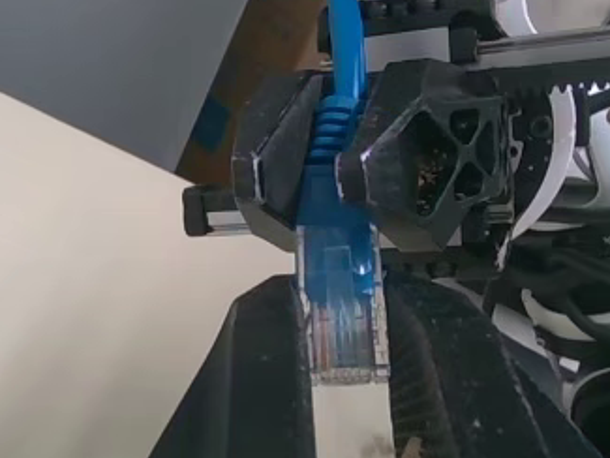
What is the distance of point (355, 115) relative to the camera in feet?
0.377

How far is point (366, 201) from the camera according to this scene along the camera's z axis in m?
0.100

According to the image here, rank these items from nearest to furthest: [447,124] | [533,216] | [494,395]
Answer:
[494,395] < [447,124] < [533,216]

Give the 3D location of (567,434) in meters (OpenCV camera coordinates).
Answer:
(0.024, 0.019, 0.067)

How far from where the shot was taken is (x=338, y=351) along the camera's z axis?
9.5 cm

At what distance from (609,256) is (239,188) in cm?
21.4

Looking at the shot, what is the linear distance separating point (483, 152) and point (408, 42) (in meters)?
0.038

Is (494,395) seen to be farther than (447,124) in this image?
No

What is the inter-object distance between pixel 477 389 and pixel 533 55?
8.7 centimetres

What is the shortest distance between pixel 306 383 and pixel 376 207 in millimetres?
36

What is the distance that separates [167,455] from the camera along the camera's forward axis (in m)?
0.068

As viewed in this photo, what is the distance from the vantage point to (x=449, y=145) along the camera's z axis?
4.61 inches

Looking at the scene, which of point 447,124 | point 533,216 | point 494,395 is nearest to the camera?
point 494,395

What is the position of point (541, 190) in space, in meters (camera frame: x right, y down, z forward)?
(0.058, -0.010, 0.184)

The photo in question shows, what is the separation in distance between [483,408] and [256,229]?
0.160 feet

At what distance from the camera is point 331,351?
95 mm

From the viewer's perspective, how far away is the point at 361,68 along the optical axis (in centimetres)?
12.2

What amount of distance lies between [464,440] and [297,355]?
0.019 metres

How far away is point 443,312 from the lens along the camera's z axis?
8.5 cm

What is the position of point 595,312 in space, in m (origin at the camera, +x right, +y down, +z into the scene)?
(0.114, 0.033, 0.295)

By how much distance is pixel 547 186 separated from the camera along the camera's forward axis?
0.185m
